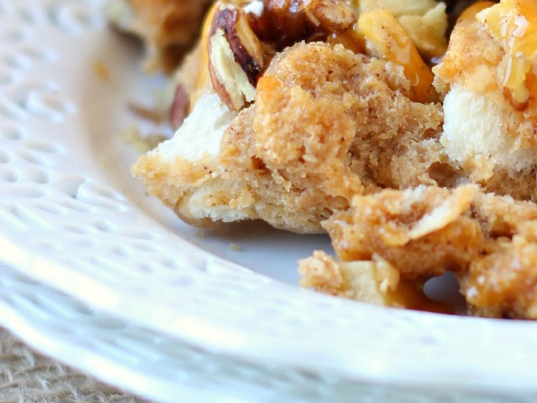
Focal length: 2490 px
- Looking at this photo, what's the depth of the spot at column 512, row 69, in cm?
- roughly 39.1 cm
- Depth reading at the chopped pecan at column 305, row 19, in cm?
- roughly 40.9 cm
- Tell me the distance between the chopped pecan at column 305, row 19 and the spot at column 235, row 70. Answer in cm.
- roughly 1.5 cm
